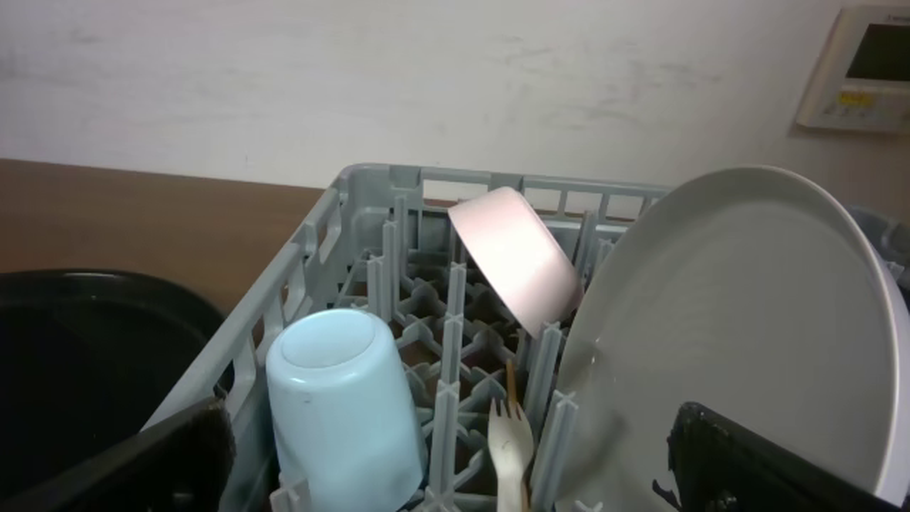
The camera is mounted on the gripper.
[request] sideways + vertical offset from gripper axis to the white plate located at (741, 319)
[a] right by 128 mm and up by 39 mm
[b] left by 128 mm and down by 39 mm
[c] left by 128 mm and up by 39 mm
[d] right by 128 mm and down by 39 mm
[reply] [d]
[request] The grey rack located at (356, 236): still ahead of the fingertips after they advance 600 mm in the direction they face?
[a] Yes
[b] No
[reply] [b]
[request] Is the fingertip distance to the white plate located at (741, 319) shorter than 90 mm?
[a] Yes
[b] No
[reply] [b]
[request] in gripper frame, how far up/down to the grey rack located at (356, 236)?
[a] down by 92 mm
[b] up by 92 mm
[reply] [a]
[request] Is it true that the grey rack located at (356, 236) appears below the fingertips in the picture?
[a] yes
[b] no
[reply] [b]
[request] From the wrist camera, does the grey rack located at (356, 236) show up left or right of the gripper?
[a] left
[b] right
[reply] [a]
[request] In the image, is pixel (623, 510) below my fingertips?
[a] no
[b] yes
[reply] [b]
